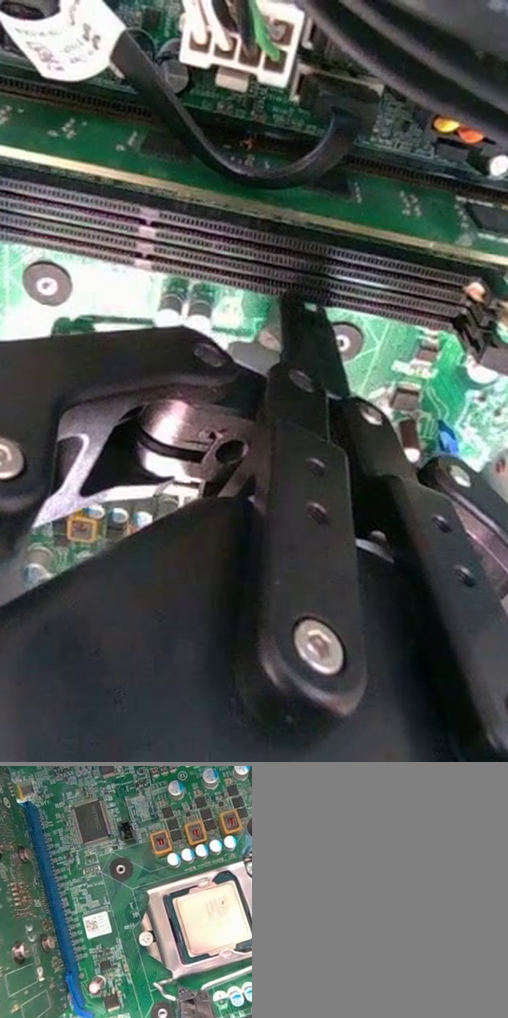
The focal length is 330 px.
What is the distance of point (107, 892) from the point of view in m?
0.18

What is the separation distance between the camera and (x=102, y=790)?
17.9 cm

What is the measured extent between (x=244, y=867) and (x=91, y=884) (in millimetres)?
79

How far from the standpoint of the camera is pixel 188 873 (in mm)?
168

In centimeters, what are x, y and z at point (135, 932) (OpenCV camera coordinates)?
(0.6, 2.0, 17.2)

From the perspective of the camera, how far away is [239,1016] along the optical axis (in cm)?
16.0

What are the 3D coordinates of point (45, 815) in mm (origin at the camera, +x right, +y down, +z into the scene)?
(-43, -41, 184)

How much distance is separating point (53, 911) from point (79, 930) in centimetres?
1.7

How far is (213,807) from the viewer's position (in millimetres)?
168

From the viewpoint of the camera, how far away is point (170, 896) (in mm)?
165

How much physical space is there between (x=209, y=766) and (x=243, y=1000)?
0.400 feet

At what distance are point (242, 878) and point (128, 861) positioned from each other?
0.06m

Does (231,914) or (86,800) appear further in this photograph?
(86,800)

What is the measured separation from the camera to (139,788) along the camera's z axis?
0.17 metres

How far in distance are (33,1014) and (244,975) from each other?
0.10 meters

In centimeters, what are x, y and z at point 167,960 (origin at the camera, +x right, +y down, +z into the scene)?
(2.0, 3.4, 16.5)

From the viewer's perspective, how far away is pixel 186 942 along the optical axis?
0.532 ft

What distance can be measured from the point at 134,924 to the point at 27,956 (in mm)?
59

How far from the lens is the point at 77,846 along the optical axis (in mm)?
180

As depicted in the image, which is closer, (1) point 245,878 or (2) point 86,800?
(1) point 245,878
